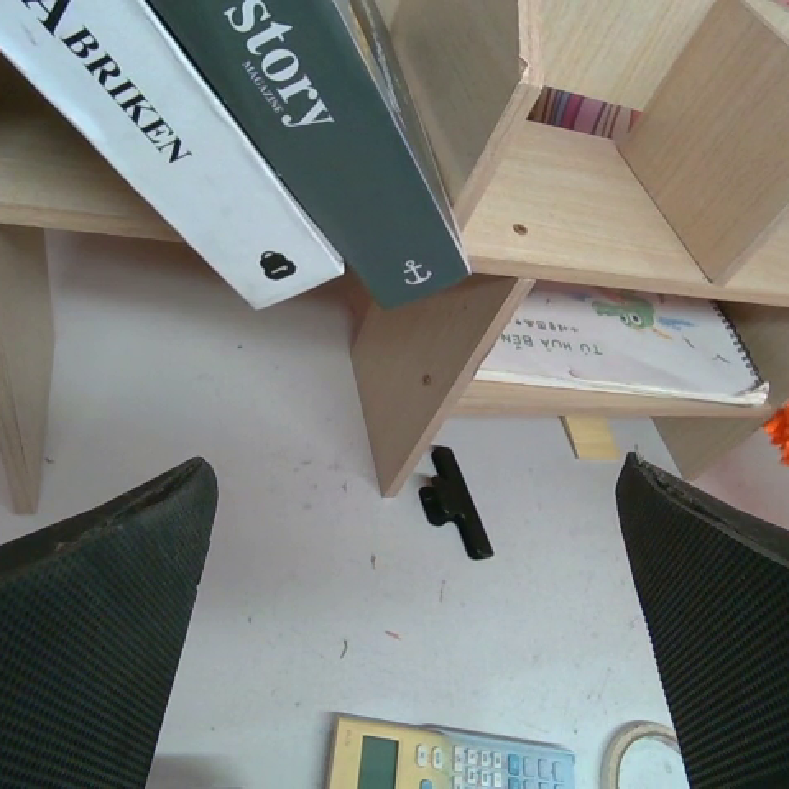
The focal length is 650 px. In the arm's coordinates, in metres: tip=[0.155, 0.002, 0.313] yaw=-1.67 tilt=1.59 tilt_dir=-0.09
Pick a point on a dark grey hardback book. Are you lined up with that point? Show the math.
Dark grey hardback book: pixel (316, 132)
Where the gripper would land if lowered straight down: (236, 755)
Offset right in the image ≈ -0.038 m, ignoring height (the point only appears right of the landing spot because of the viewpoint)
Offset up in the image ≈ 0.101 m
Image right, in the arm's axes = (cos(yaw), sin(yaw)) = (cos(-1.67), sin(-1.67)) = (-0.099, -0.995)
Image up, in the arm's axes = (-sin(yaw), cos(yaw)) = (0.995, -0.099)
Move = offset right × image right + offset up × image up = -0.038 × (-0.099, -0.995) + 0.101 × (0.995, -0.099) = (0.104, 0.028) m
New position = tip + move = (0.155, 0.002) + (0.104, 0.028) = (0.259, 0.030) m
Distance to move = √(0.104² + 0.028²) = 0.108 m
Lined up (within 0.02 m)? 0.108 ≥ 0.02, so no
